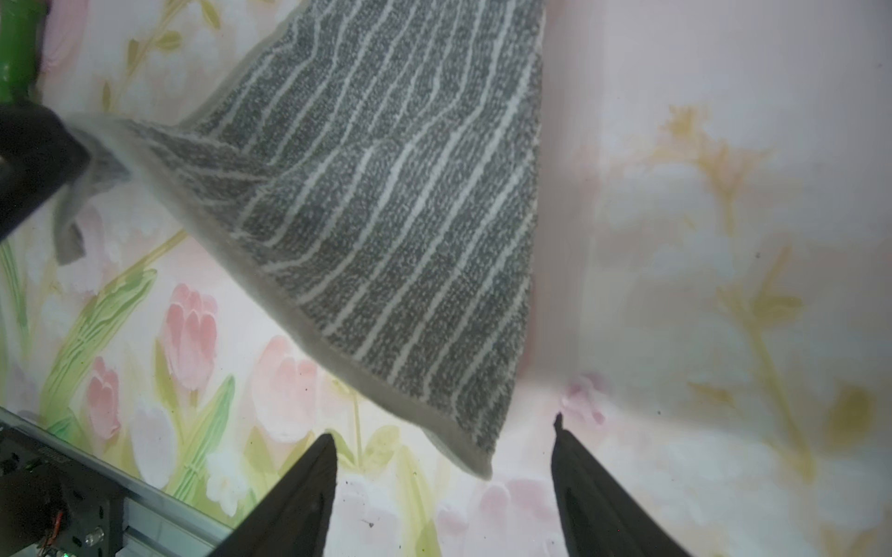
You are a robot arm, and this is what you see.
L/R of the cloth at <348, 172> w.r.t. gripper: Left
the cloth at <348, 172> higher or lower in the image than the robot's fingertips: Higher
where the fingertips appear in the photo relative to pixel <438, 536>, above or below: Above
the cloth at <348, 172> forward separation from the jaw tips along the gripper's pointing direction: 10cm
